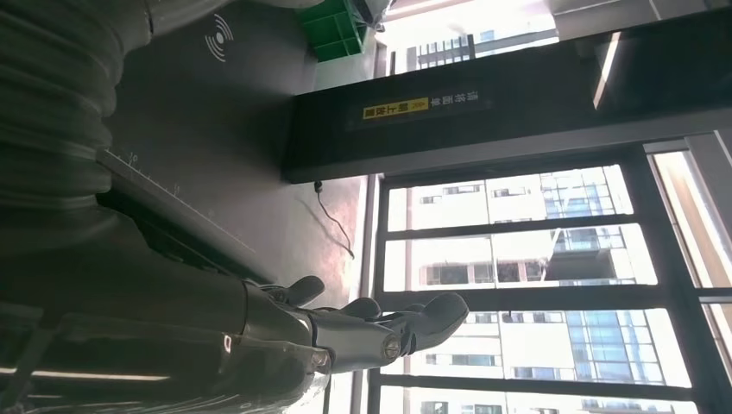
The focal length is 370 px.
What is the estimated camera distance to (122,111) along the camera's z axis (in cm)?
28.6

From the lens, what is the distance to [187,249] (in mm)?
358
